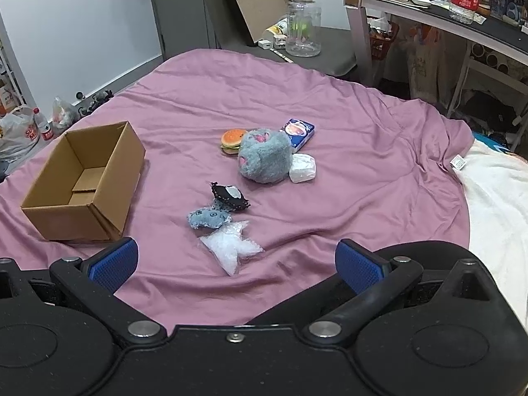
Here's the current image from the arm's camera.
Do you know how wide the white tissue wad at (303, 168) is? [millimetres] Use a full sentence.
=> The white tissue wad at (303, 168) has a width of 39 millimeters.
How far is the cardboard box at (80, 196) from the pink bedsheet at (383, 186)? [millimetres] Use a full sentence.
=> Going straight from the cardboard box at (80, 196) to the pink bedsheet at (383, 186) covers 508 millimeters.
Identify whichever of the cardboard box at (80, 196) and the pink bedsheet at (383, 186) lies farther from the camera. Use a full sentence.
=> Ranking the cardboard box at (80, 196) and the pink bedsheet at (383, 186) by depth, the farther comes out as the cardboard box.
